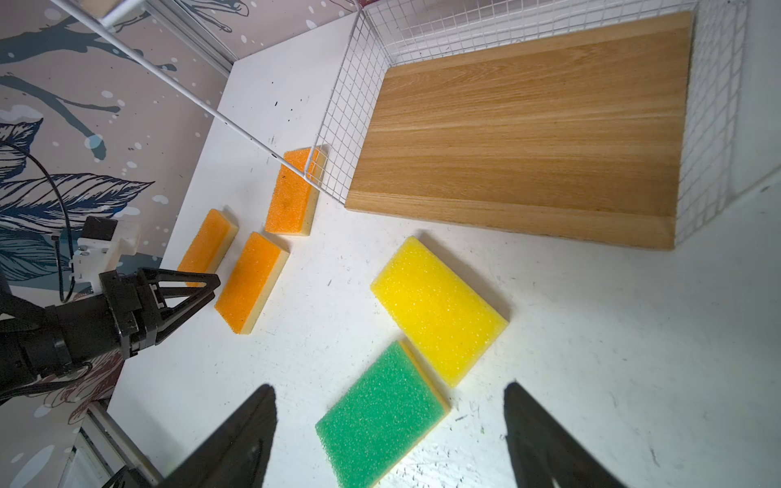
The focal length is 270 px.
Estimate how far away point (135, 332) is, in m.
0.265
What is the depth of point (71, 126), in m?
0.478
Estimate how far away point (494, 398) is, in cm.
22.0
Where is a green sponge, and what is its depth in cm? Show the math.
Pixel: (391, 407)
Edges: (331, 465), (424, 373)
Span in the image = sqrt((424 - 331)^2 + (465 - 373)^2) = 131 px
True span ≈ 11.7 cm
Depth = focal length * true span / span in the image = 270 * 11.7 / 131 = 24.1 cm
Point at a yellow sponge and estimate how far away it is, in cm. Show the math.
Pixel: (443, 316)
Edges: (384, 268), (480, 355)
Span in the image = sqrt((480 - 384)^2 + (355 - 268)^2) = 130 px
True span ≈ 11.3 cm
Depth = focal length * true span / span in the image = 270 * 11.3 / 130 = 23.5 cm
